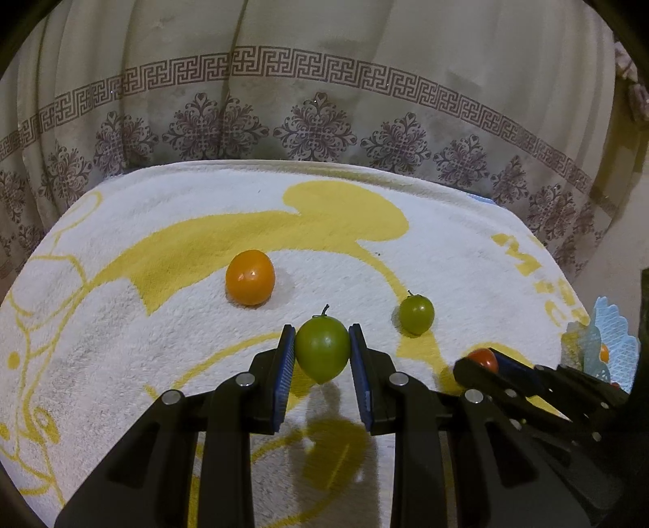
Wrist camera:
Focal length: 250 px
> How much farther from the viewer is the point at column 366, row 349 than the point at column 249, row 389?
The point at column 366, row 349 is 2.4 cm farther back.
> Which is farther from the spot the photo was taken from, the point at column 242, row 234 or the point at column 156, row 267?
The point at column 242, row 234 is more distant.
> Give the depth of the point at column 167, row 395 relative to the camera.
Around 6.5 cm.
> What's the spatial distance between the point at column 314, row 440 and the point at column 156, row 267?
Approximately 17.6 cm.
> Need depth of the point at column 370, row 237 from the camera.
Its depth is about 25.7 cm.
